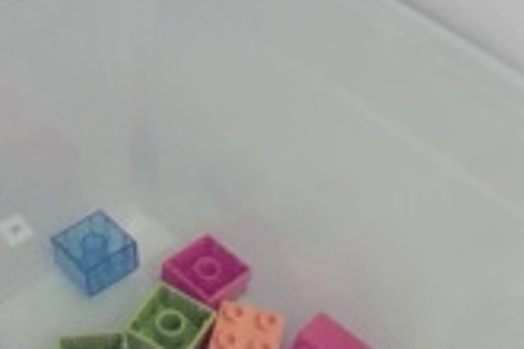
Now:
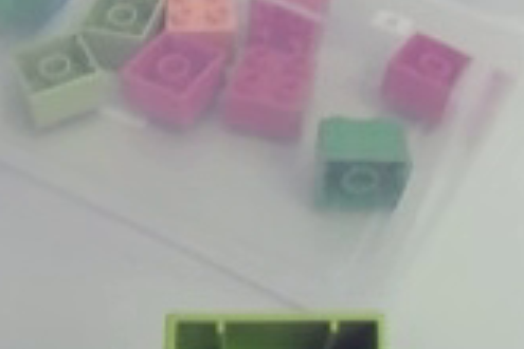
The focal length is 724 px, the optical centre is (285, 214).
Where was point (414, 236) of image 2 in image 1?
out of view
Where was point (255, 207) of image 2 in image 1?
out of view
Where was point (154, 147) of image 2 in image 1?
out of view
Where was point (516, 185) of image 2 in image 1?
out of view
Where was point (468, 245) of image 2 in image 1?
out of view
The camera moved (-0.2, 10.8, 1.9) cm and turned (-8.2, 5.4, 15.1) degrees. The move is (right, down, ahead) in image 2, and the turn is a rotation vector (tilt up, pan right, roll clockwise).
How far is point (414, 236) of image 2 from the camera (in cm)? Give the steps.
Same point in image 1: out of view, so can't triangulate
Depth ~ 27.7 cm
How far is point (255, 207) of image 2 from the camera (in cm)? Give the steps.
Same point in image 1: out of view, so can't triangulate
Depth ~ 28.1 cm
